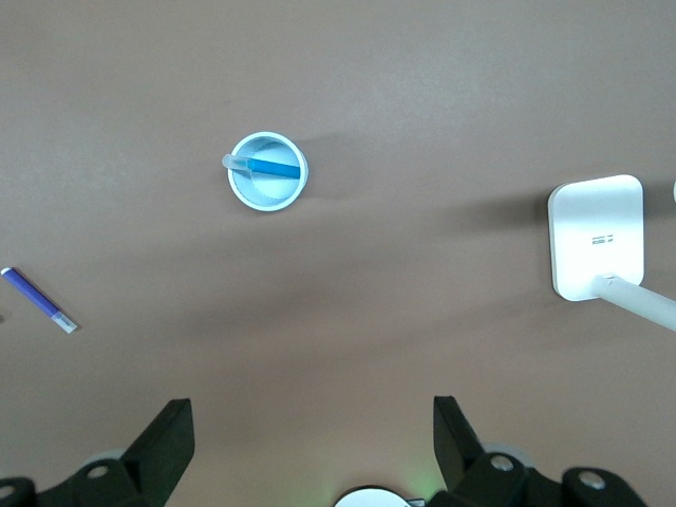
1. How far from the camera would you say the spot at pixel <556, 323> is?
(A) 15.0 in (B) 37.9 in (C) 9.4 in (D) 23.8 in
D
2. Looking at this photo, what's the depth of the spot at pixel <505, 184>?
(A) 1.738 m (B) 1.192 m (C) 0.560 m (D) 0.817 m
C
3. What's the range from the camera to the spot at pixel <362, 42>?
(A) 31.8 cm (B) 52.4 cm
B
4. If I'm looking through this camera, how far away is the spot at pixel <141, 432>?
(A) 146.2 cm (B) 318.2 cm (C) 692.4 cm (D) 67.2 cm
D
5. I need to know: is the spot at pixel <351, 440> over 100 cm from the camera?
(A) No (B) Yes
A
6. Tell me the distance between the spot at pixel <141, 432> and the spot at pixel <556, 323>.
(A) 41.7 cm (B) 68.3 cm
B
